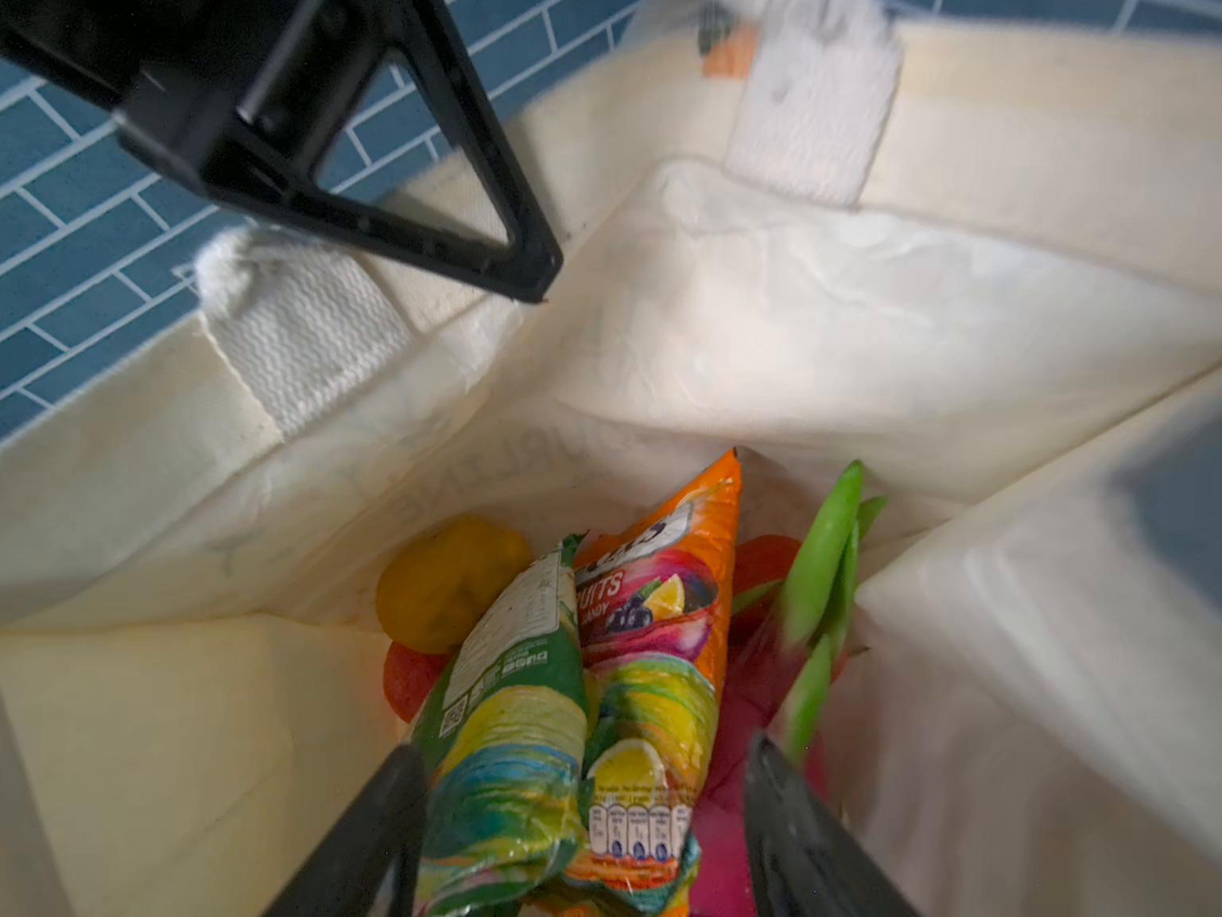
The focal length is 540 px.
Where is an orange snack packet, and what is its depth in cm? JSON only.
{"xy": [663, 625], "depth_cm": 18.3}
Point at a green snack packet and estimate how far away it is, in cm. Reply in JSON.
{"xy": [514, 705], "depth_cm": 16.6}
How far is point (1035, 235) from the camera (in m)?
0.105
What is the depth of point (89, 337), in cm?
53.1
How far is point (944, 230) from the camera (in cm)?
11.5
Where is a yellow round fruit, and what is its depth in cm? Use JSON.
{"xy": [450, 581], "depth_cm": 25.6}
